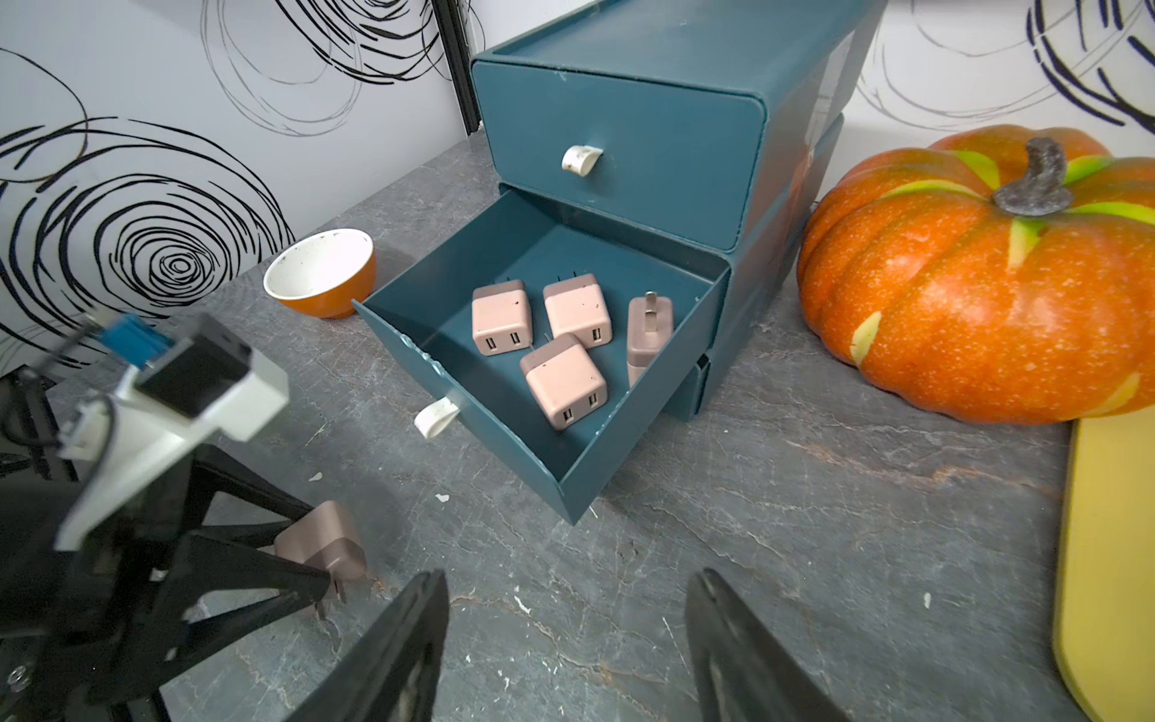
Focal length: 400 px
Prompt: Between the drawer located at (680, 139) and the pale pink plug located at (567, 384), how far is it in cm? Just the number.
Response: 13.5

Prompt: The drawer located at (680, 139) or the pale pink plug located at (567, 384), farther from camera?
Response: pale pink plug

Prompt: Is the width of the pale pink plug located at (567, 384) above 2 cm? Reply YES or NO.
Response: YES.

Prompt: From this vantage point, how far off is the orange pumpkin located at (976, 262) in cm? Just the number.
Response: 23.7

